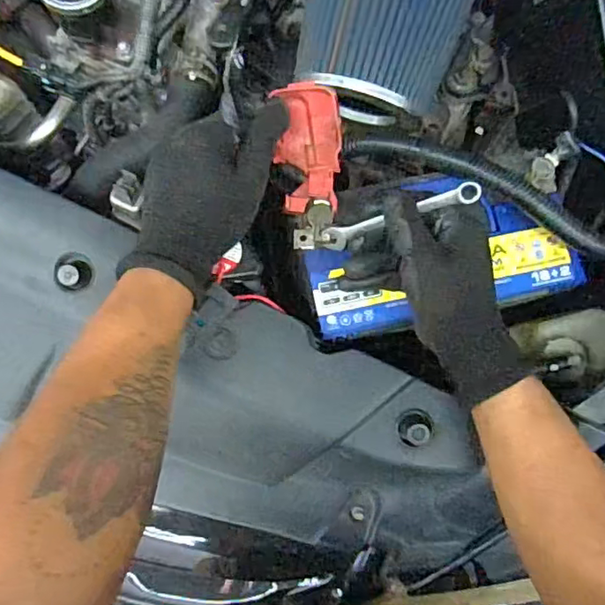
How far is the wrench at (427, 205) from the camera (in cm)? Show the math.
Edge pixels: (320, 243), (482, 189)
True size parallel to the image plane ≈ 12.9 cm
Size in the image = √((482 - 320)² + (243 - 189)²) = 171 px
Focal length ≈ 570 px
Depth = focal length · true size / size in the image = 570 · 12.9 / 171 = 43.0 cm
